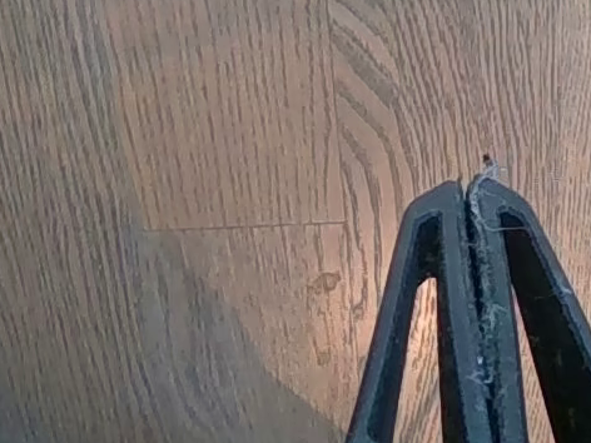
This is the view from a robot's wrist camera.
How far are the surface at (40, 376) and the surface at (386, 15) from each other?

330 millimeters.

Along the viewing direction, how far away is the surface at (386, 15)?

436 millimeters.

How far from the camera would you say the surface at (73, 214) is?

510 millimeters.

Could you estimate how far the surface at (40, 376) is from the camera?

560 millimeters.

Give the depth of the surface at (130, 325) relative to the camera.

535 millimeters.

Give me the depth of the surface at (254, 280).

509 millimeters.

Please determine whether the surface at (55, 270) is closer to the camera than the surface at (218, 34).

No.

